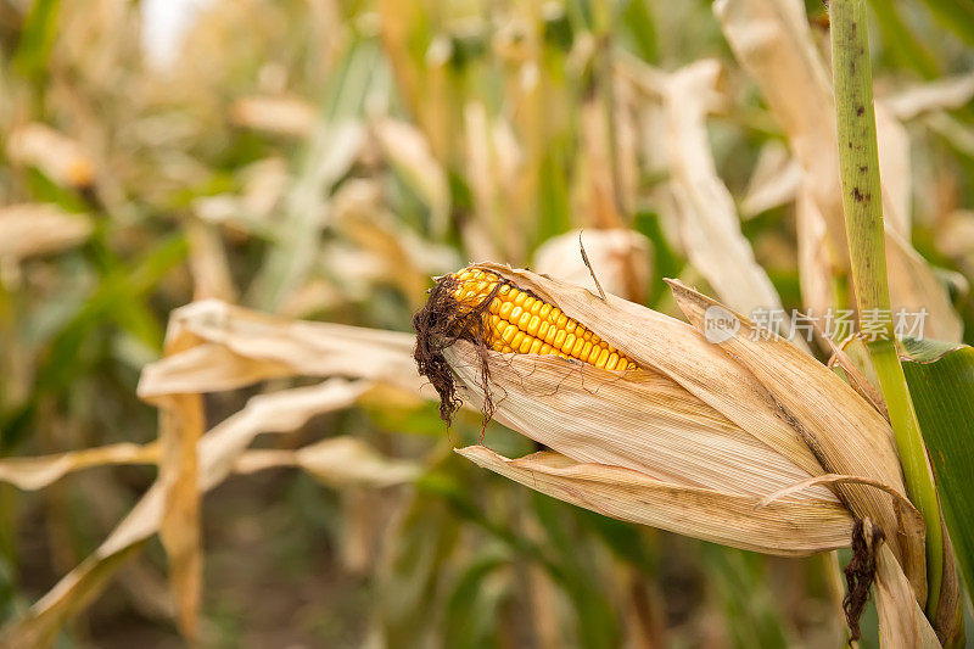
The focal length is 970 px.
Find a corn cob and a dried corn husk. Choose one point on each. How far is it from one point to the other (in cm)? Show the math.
Corn cob: pixel (531, 324), depth ~ 40.1 cm
Dried corn husk: pixel (695, 431), depth ~ 41.2 cm
Offset in the image plane ~ 8.4 cm
Depth offset = 41.2 - 40.1 = 1.1 cm
Distance = sqrt(offset in the image plane**2 + depth offset**2) = sqrt(8.4**2 + 1.1**2) = 8.5 cm
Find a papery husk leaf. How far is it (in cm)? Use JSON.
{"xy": [676, 504], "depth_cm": 41.2}
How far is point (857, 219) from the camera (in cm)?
38.0
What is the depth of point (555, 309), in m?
0.409
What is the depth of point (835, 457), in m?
0.409
